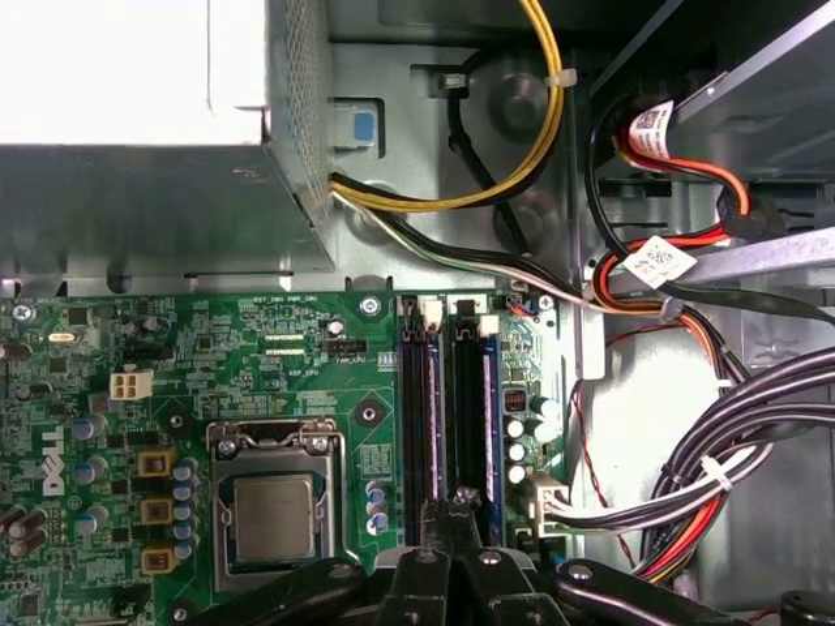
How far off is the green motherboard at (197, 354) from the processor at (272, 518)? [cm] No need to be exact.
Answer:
about 7 centimetres
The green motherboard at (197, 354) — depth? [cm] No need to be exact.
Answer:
about 20 centimetres
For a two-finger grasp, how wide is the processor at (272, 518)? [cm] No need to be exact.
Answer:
about 3 centimetres
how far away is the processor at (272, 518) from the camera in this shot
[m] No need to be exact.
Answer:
about 0.20 metres
